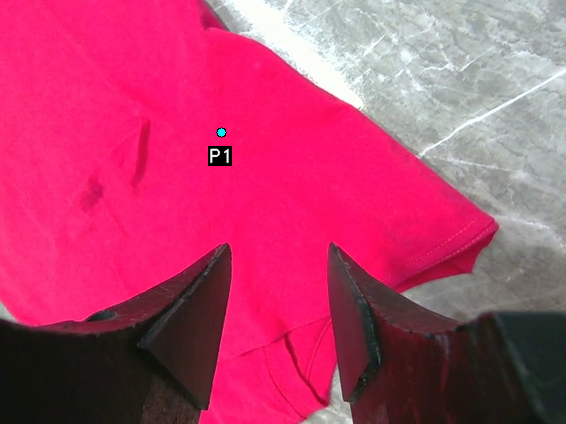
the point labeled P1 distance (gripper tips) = 5.3 inches
